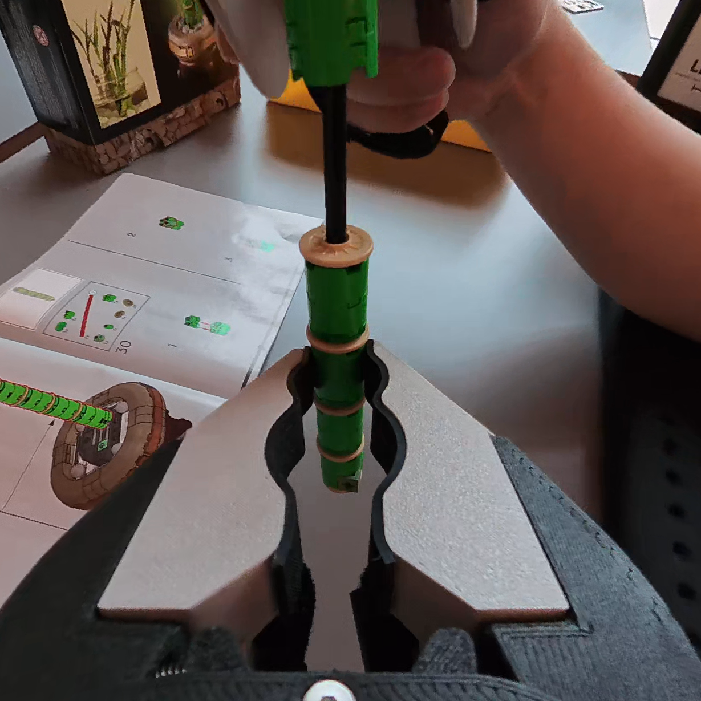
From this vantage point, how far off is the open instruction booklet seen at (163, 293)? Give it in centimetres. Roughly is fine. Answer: about 32 cm
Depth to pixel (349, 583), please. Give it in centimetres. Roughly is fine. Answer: about 21 cm
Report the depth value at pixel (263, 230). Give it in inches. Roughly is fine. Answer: about 15 in
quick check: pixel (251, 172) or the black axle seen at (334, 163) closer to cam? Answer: the black axle seen at (334, 163)
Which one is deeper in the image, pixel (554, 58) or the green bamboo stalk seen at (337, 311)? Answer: pixel (554, 58)
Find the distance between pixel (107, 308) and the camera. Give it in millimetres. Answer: about 299 mm
